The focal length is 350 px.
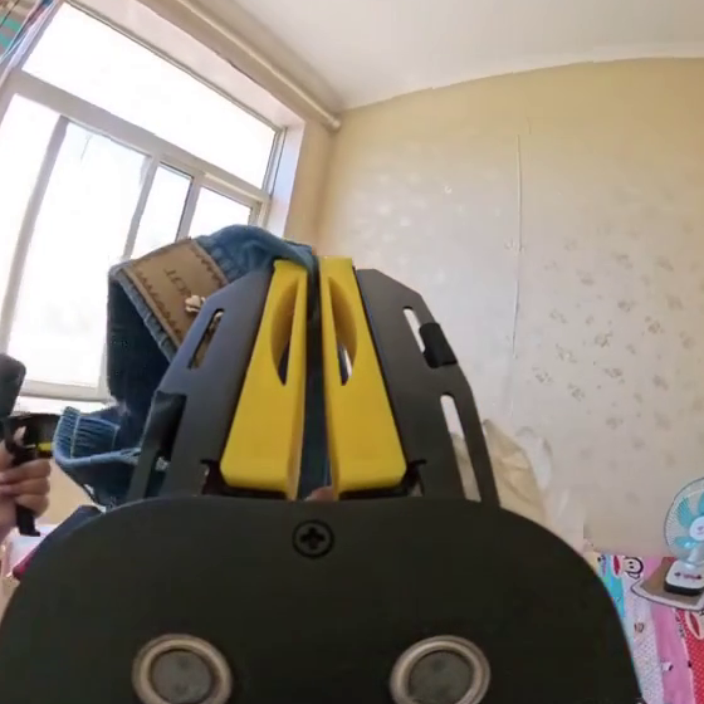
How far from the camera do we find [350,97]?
2.06 metres

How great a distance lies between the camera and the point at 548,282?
153.3cm

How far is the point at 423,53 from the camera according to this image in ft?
5.07

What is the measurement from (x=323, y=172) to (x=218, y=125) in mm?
807

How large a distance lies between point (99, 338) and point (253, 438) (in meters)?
1.84

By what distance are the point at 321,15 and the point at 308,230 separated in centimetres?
135.5

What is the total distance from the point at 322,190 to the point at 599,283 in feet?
5.90

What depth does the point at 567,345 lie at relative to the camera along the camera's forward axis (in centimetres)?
148.7

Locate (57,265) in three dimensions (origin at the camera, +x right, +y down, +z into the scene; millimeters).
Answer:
(-1333, -321, 1220)

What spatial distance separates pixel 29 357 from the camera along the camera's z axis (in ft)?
3.89

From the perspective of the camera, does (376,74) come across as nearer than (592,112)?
No

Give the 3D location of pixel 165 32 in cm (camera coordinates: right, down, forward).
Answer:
(-97.1, -163.1, 116.5)

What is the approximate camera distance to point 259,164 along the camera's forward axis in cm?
208.7

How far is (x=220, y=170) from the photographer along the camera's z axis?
1805mm

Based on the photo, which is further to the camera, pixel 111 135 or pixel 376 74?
pixel 376 74

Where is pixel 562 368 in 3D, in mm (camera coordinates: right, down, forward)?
(961, 116, 1498)

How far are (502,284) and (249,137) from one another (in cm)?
181.7

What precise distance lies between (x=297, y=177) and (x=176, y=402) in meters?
2.33

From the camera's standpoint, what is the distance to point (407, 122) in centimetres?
191.3

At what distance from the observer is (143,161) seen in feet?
4.76

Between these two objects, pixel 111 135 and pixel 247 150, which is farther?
pixel 247 150
